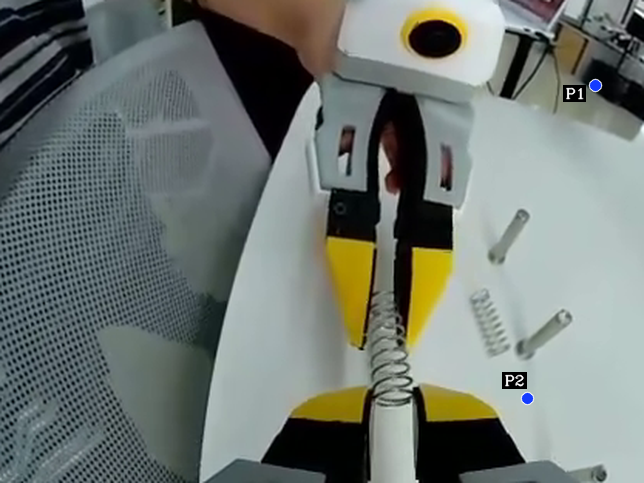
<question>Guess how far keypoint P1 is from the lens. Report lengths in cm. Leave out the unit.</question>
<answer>302.5</answer>
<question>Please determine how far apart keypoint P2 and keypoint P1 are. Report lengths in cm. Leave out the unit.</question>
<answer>518.3</answer>
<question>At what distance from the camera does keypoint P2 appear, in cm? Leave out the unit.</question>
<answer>18.0</answer>
